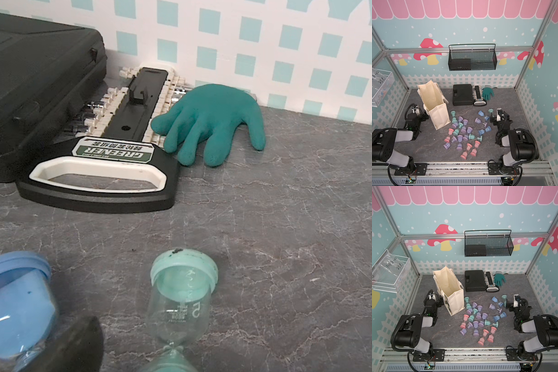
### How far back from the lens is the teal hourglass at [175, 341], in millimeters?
~186 mm.

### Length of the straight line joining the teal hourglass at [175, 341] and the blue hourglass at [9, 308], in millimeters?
~87 mm.

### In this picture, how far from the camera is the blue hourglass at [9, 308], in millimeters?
~187 mm.

